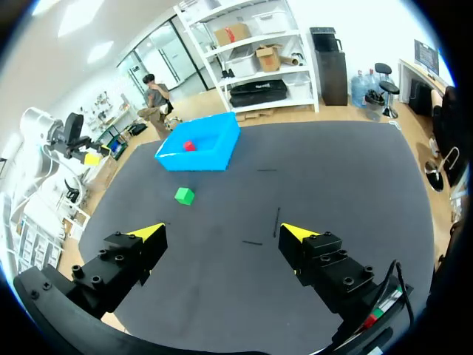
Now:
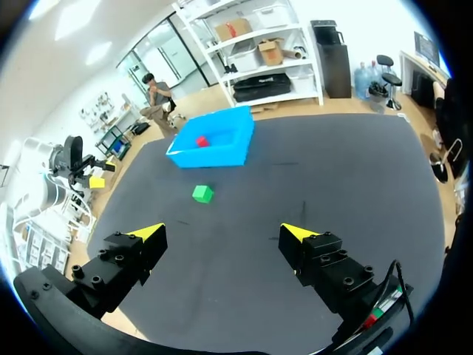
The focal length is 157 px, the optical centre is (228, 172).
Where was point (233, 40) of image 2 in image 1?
[231, 45]
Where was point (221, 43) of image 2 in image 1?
[219, 47]
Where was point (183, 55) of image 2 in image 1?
[183, 57]
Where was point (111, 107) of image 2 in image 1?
[110, 106]
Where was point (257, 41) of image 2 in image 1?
[255, 46]
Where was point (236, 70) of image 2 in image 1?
[233, 75]
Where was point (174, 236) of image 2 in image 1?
hidden
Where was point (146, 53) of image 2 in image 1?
[147, 54]
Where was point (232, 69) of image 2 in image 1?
[229, 74]
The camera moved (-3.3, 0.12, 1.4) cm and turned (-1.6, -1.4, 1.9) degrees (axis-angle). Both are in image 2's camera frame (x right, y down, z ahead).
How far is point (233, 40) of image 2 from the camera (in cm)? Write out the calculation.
Same point in image 1: (231, 45)
Lens distortion: too large to triangulate
Depth ≈ 114.6 cm
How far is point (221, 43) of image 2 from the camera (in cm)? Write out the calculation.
Same point in image 1: (219, 47)
Lens distortion: too large to triangulate
Depth ≈ 121.4 cm
